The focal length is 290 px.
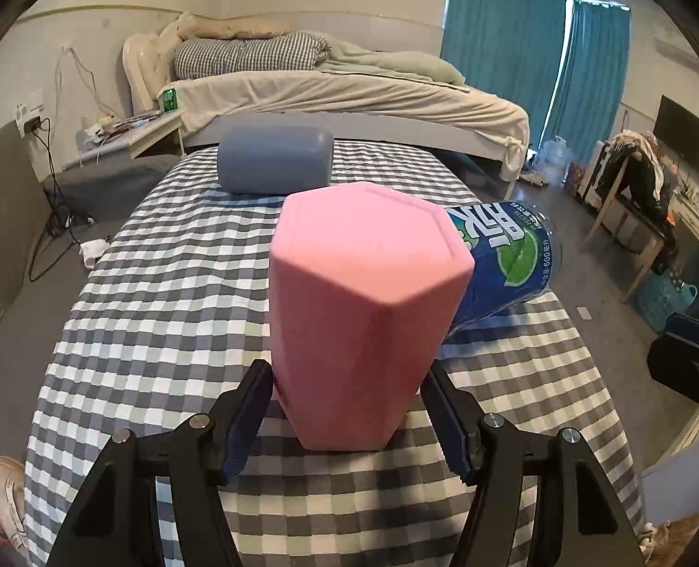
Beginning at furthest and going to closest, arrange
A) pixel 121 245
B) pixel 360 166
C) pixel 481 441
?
pixel 360 166, pixel 121 245, pixel 481 441

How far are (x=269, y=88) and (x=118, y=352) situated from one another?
1.36 meters

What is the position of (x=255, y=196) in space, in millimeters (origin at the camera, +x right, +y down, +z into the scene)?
(-93, -87, 263)

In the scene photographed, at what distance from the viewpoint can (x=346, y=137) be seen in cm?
124.6

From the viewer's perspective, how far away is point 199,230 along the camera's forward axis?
0.718 ft

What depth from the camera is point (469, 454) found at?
63 millimetres

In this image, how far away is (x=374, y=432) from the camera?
0.09 metres

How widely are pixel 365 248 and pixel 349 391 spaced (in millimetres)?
39

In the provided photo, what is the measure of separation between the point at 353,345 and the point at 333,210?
34mm

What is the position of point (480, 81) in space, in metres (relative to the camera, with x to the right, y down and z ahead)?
(1.386, -2.149, 2.231)

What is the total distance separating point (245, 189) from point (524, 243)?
0.780 feet

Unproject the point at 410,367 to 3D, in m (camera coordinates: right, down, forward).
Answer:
(0.016, 0.022, 0.071)

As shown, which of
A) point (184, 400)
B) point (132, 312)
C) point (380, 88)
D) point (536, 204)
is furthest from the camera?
point (536, 204)

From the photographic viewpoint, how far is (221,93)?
3.398ft

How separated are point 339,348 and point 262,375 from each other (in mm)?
47

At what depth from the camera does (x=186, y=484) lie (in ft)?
0.15

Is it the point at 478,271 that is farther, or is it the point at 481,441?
the point at 478,271

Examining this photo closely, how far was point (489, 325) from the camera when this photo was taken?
17.1cm

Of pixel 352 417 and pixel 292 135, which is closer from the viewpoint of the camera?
pixel 352 417

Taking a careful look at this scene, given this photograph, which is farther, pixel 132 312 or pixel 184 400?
pixel 132 312

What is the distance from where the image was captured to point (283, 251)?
5.8 centimetres

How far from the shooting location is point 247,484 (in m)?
0.10

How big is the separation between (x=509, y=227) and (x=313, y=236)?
0.12 metres
